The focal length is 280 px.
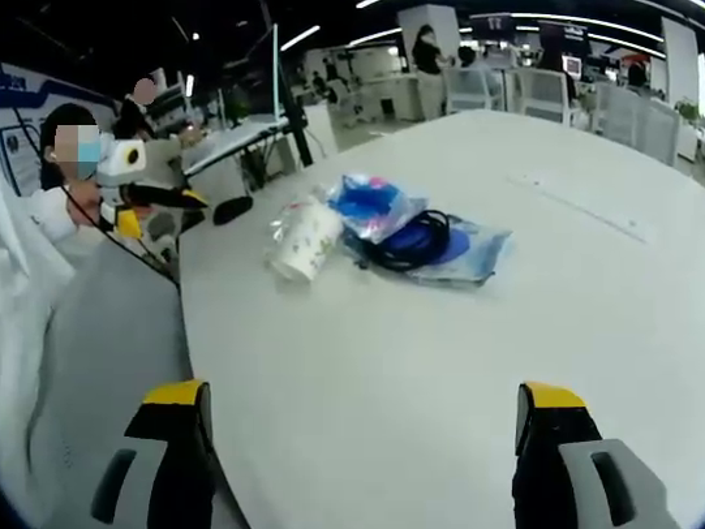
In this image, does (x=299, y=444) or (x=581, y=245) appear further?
(x=581, y=245)

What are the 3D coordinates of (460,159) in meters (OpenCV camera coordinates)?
(0.235, -0.229, 0.538)

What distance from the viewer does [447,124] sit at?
0.79 meters

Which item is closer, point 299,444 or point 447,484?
point 447,484

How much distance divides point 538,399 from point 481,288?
0.684ft

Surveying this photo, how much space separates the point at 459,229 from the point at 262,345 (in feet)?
0.91

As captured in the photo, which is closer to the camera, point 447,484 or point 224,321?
point 447,484

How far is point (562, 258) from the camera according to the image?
26.6 centimetres

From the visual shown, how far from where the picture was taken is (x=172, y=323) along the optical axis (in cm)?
34.5

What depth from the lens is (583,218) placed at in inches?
12.11

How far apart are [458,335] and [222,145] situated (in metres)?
0.64

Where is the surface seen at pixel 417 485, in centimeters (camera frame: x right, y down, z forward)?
(4.6, 15.8, 14.5)

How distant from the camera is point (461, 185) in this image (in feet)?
1.47

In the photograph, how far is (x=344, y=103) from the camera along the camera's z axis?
14.298 feet

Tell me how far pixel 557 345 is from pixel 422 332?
0.438 feet

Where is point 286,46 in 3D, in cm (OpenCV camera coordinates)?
(-128.8, -416.8, 392.5)

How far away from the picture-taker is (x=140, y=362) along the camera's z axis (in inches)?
9.41

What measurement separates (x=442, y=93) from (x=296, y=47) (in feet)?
10.62

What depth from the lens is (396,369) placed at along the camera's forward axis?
22.7 cm

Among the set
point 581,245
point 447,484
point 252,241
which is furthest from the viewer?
point 252,241

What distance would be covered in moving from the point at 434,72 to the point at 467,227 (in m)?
3.42

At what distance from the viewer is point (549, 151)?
510 mm

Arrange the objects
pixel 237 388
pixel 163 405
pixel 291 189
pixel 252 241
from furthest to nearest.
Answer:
pixel 291 189 → pixel 252 241 → pixel 237 388 → pixel 163 405
